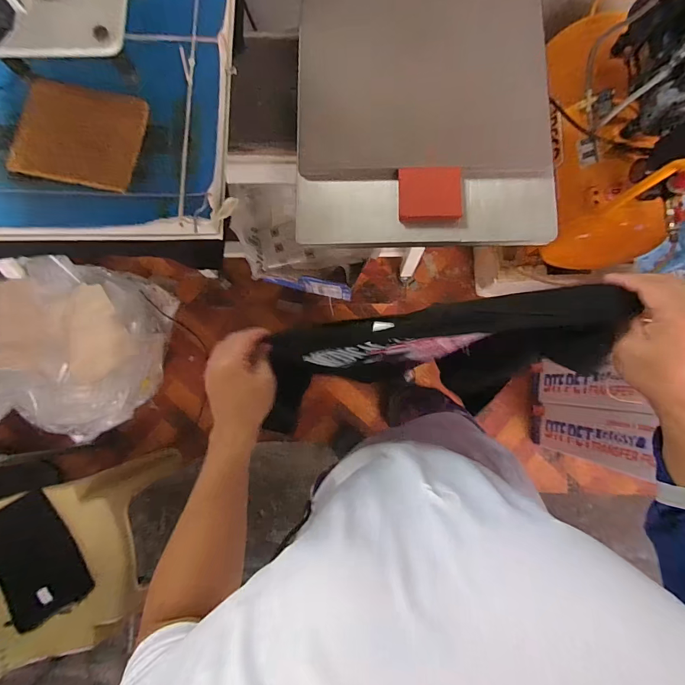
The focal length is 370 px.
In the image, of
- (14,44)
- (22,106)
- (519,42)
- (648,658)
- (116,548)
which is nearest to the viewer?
(648,658)

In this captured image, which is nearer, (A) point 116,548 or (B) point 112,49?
(B) point 112,49

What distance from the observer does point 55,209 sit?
542 millimetres

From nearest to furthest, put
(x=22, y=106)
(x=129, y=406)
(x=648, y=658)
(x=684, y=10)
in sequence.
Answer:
1. (x=648, y=658)
2. (x=22, y=106)
3. (x=684, y=10)
4. (x=129, y=406)

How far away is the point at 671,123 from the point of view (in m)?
0.833

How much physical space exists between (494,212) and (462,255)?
0.991 meters

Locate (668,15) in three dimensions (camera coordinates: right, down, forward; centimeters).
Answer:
(70.3, -70.6, 80.6)

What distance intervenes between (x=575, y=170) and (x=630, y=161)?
119 millimetres

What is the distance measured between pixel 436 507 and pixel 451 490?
37 millimetres

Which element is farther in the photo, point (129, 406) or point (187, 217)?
point (129, 406)

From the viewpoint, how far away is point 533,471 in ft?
4.728

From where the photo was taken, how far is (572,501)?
1.446 meters

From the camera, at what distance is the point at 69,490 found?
102.1 cm

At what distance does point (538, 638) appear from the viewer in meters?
0.190

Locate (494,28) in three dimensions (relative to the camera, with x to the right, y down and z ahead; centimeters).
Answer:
(27.6, -57.3, 68.0)

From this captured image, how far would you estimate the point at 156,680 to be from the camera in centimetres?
23.7

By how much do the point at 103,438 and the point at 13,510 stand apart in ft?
1.556

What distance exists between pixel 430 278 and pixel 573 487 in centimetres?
98.3

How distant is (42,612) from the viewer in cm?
98.3

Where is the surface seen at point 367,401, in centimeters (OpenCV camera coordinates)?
(9.8, 22.9, 145.0)

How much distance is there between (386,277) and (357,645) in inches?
54.63

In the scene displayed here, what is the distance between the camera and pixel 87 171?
0.530 metres

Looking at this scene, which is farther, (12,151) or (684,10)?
(684,10)
